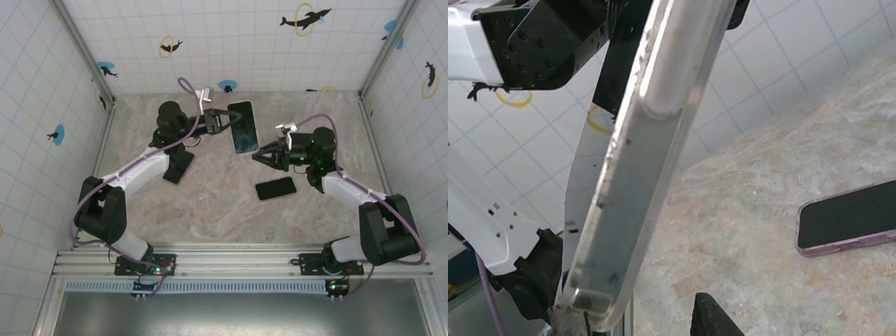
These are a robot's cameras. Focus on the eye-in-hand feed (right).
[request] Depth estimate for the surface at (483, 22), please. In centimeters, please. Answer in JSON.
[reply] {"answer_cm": 26.0}
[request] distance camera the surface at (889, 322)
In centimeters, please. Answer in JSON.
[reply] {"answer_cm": 33.7}
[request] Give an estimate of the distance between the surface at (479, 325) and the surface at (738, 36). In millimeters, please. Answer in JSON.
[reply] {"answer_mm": 706}
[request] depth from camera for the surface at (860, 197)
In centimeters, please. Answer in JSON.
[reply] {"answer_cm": 44.2}
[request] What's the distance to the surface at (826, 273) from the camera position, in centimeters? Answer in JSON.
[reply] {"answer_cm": 40.7}
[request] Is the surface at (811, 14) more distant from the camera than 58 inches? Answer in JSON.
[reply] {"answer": false}
